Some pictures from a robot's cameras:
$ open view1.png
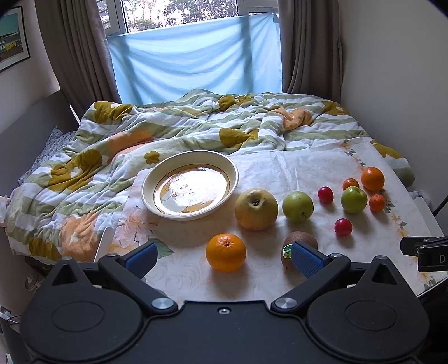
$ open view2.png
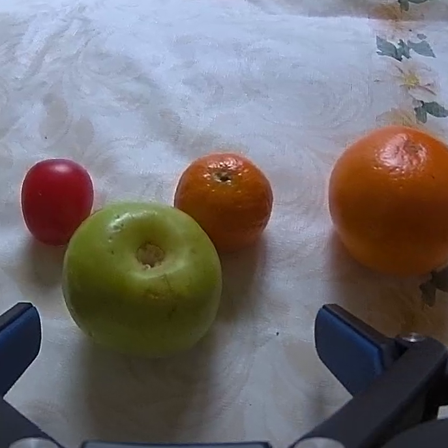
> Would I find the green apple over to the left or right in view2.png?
left
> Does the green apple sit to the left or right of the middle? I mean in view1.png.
right
